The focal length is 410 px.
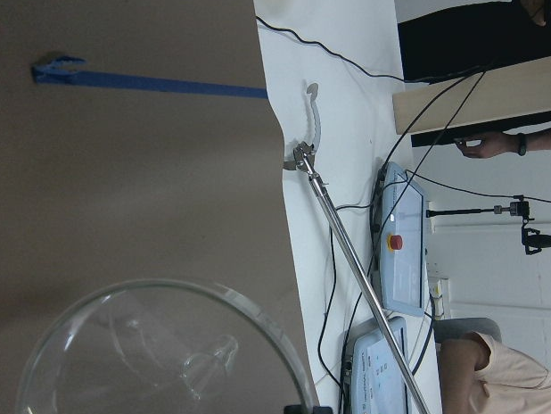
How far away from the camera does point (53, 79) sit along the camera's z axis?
255 millimetres

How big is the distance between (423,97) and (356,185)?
0.29 m

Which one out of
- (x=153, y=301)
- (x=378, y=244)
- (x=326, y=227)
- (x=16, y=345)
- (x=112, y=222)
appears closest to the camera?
(x=153, y=301)

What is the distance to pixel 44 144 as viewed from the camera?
9.76 inches

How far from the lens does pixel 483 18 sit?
40.71 inches

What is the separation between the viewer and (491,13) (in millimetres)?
1027

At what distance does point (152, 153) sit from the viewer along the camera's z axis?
30.8 cm

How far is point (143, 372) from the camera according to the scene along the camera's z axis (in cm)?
20.8

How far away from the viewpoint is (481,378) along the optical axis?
1165mm

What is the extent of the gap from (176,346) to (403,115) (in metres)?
0.85

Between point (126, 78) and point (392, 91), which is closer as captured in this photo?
point (126, 78)

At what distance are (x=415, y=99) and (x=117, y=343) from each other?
34.39 inches

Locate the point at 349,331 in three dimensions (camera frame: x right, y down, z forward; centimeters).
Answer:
(13.2, 22.0, 73.1)

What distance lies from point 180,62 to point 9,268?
197 millimetres

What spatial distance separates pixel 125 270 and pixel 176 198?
0.226 ft

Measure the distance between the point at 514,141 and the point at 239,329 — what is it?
1.30 meters

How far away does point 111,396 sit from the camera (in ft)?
0.65

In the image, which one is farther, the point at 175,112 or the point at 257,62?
the point at 257,62

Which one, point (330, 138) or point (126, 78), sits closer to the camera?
point (126, 78)

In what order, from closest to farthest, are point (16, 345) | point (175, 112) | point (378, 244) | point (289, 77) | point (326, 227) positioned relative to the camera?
point (16, 345) < point (175, 112) < point (289, 77) < point (326, 227) < point (378, 244)

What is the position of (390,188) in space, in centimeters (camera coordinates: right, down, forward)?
(23.1, -3.7, 83.2)

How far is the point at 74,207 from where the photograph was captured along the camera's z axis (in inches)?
10.21

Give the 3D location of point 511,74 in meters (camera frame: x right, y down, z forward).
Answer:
(0.460, -0.258, 0.801)
